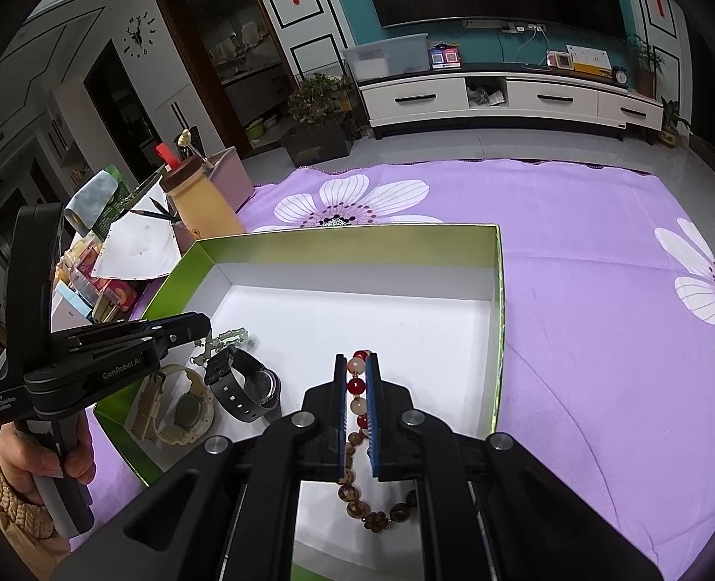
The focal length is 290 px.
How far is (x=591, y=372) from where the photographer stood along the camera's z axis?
141 millimetres

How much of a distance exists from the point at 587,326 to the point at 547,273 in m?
0.059

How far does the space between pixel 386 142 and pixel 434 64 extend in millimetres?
594

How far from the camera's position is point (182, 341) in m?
0.170

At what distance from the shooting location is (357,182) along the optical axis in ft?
1.269

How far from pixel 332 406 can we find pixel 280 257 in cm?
17.3

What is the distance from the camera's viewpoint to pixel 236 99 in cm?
232.9

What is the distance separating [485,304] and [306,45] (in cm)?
209.6

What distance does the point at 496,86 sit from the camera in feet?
4.007

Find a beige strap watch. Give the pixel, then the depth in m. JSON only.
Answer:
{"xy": [185, 411], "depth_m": 0.196}

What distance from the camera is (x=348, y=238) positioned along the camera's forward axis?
197 millimetres

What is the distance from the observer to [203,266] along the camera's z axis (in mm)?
270

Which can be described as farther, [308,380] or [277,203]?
[277,203]

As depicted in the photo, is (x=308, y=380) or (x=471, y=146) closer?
(x=308, y=380)

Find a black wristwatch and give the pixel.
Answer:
(246, 383)

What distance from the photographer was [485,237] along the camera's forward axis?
0.159m

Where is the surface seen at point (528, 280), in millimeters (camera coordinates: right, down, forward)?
(140, -8, 205)

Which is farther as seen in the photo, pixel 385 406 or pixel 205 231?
pixel 205 231

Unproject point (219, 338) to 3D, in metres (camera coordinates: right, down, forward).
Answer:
(-0.120, 0.042, 0.226)
